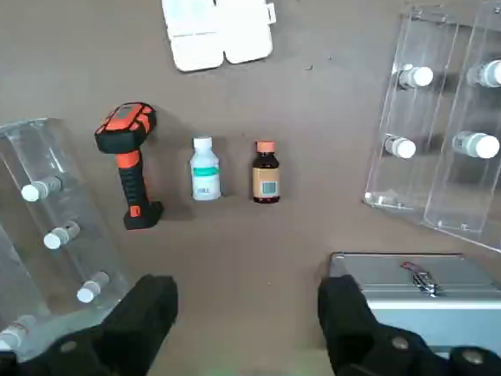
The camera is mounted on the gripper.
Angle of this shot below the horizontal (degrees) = 75
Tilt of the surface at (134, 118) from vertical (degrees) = 23
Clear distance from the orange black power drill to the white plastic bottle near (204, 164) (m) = 0.05
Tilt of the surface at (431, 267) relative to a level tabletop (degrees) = 88
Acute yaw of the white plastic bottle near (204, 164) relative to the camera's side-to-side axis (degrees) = 87
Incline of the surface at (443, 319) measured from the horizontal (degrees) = 1
